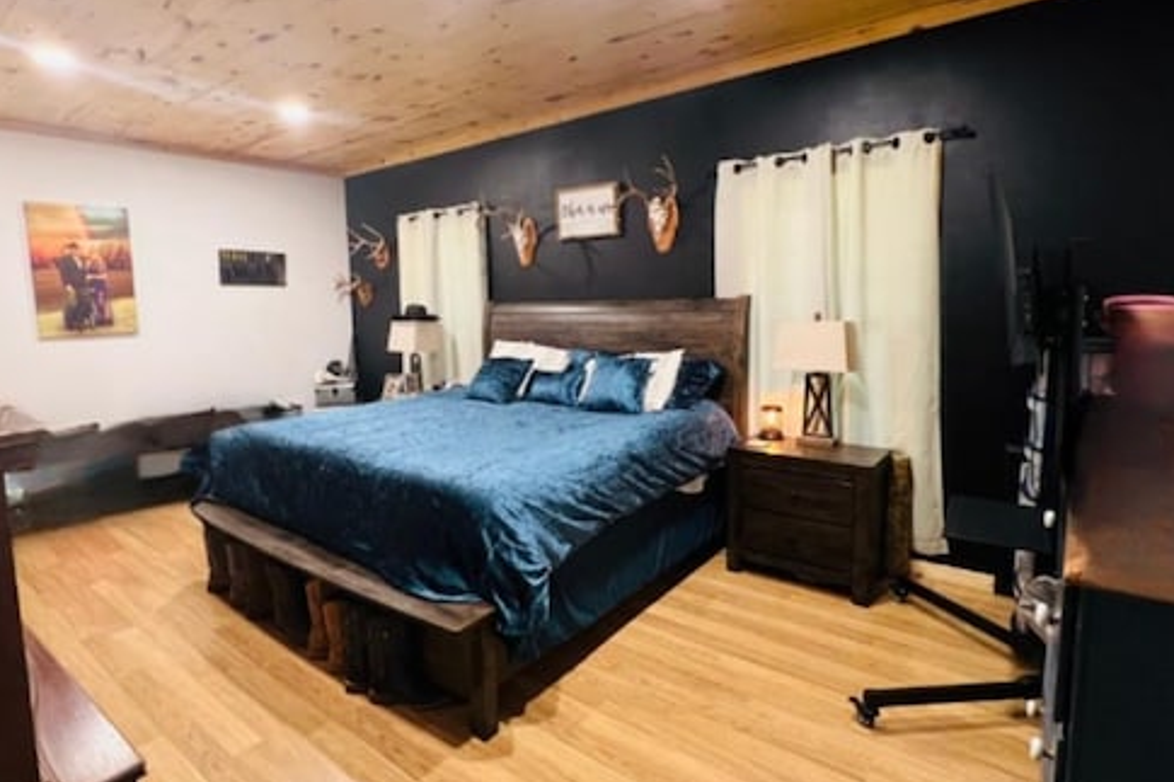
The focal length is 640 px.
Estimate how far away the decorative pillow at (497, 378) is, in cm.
384.0
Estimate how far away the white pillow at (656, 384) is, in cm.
332.8
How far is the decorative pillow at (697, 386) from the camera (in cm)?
333.4
